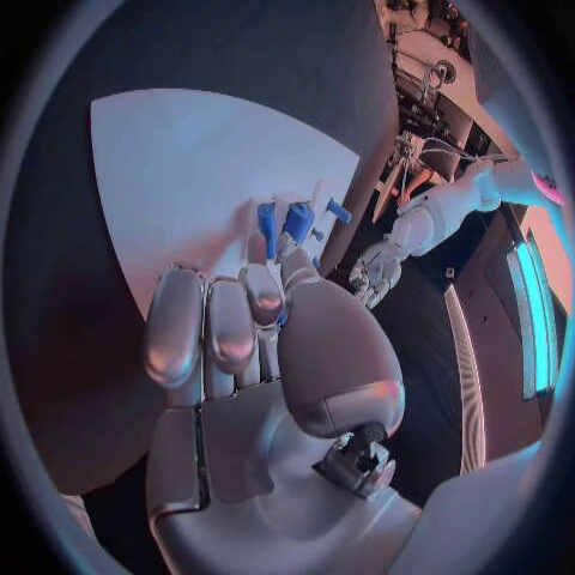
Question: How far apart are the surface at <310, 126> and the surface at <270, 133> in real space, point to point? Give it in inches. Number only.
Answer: 2.4

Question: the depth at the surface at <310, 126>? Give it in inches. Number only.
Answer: 5.6

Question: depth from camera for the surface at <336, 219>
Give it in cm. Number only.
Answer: 36.7

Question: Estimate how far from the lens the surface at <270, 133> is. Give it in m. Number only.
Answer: 0.114

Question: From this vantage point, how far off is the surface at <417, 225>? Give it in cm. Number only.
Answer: 31.2

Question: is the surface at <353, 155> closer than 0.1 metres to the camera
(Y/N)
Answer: N

